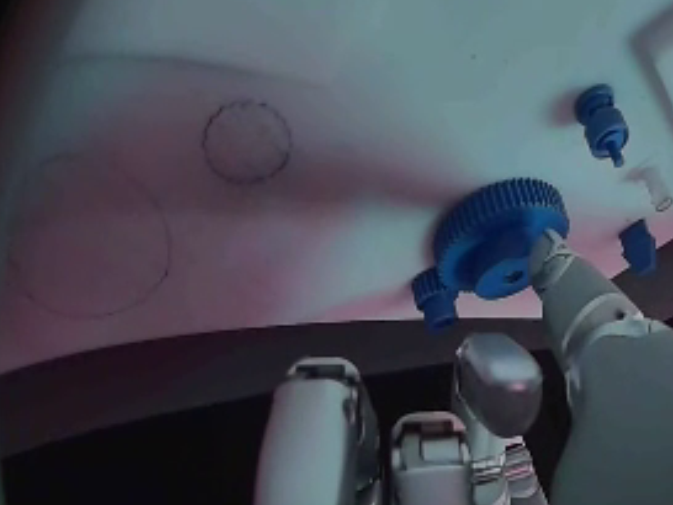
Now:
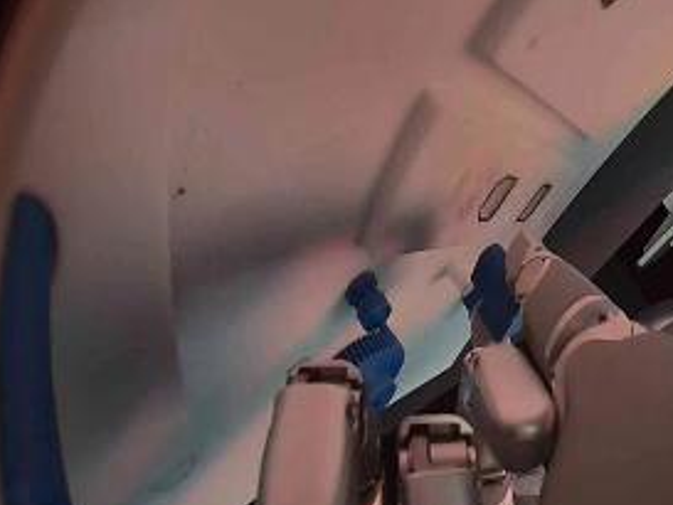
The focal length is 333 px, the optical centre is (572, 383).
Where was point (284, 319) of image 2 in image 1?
[526, 41]
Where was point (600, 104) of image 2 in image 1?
out of view
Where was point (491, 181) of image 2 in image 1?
out of view
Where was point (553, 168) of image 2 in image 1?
out of view
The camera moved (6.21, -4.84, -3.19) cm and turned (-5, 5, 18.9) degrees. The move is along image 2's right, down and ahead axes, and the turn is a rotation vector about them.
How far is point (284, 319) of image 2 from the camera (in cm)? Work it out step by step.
Match in image 1: (526, 41)
Lens distortion: too large to triangulate
Depth by eye ≈ 9.1 cm
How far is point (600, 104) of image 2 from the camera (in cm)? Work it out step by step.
Match in image 1: out of view, so can't triangulate
Depth by eye ≈ 13.9 cm
